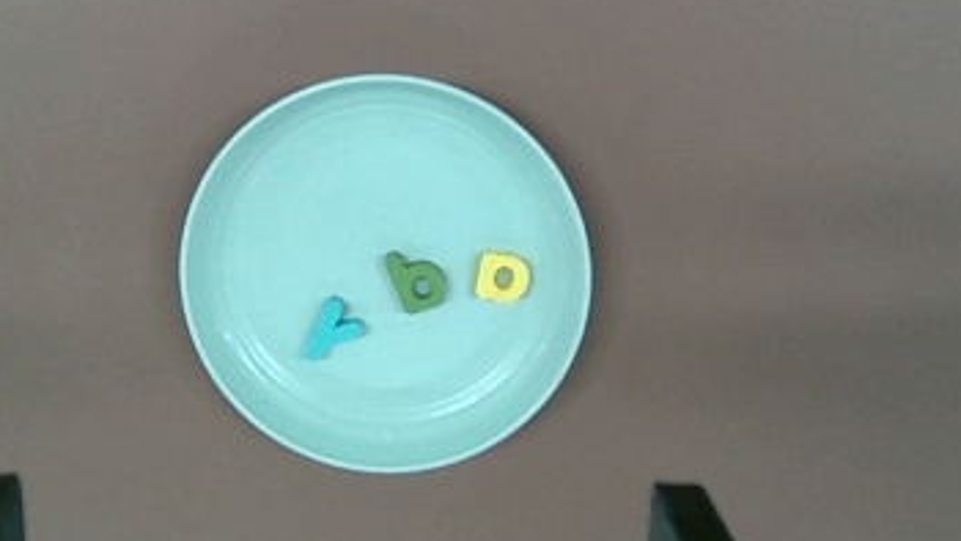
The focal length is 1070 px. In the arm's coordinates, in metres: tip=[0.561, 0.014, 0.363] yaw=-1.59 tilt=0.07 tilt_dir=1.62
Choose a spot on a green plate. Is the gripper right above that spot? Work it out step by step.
Green plate: at (355, 177)
Going straight down, the gripper lands at: (437, 153)
Error right in the image ≈ -0.041 m
Error up in the image ≈ -0.012 m
Image right, in the arm's axes = (cos(yaw), sin(yaw)) = (cos(-1.59), sin(-1.59)) = (-0.019, -1.000)
Image up, in the arm's axes = (-sin(yaw), cos(yaw)) = (1.000, -0.019)
Move = error right × image right + error up × image up = -0.041 × (-0.019, -1.000) + (-0.012) × (1.000, -0.019) = (-0.011, 0.041) m
New position = tip + move = (0.561, 0.014) + (-0.011, 0.041) = (0.550, 0.055) m
Length of the move = √((-0.011)² + 0.041²) = 0.042 m
Lined up (within 0.02 m)? 0.042 ≥ 0.02, so no
